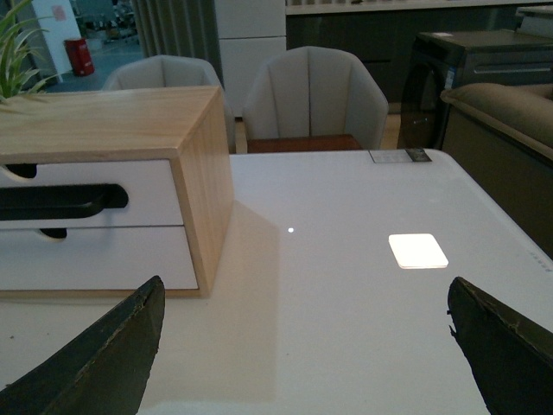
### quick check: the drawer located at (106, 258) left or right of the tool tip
Left

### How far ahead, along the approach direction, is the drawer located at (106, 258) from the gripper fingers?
25.4 cm

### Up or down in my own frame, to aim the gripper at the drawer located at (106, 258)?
Down

